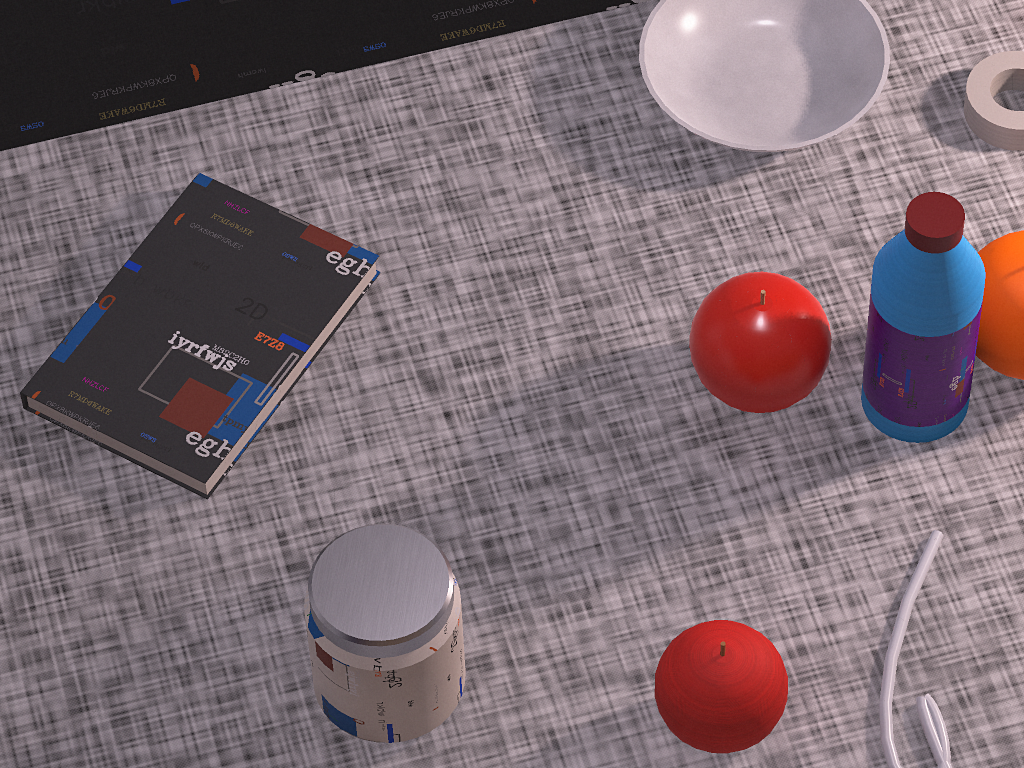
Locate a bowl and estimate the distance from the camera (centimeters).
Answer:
(764,68), 217.7 centimeters

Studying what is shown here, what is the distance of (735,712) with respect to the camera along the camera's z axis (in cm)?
187.0

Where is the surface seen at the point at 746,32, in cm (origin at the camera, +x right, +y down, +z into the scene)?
(13.7, -20.6, 219.3)

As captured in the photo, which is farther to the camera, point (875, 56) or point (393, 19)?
point (393, 19)

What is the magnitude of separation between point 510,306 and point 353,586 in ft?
0.90

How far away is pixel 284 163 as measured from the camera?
2.15 m

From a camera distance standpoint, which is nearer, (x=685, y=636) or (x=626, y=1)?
(x=685, y=636)

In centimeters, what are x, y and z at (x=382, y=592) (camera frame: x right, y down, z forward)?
(-6.4, 10.4, 186.2)

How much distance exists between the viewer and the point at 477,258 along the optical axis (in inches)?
82.89

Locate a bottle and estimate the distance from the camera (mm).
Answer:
(923,324), 1939 mm

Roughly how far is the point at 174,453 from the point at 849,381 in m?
0.37

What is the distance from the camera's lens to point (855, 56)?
2168 mm

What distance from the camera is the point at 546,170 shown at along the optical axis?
2.14 metres

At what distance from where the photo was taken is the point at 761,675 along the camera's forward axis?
1.88 metres

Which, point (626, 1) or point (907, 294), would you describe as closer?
point (907, 294)

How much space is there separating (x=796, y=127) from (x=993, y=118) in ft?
0.37

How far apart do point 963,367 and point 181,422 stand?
0.42 m

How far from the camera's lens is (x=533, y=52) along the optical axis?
219.3 cm

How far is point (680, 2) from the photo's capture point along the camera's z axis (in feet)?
7.15
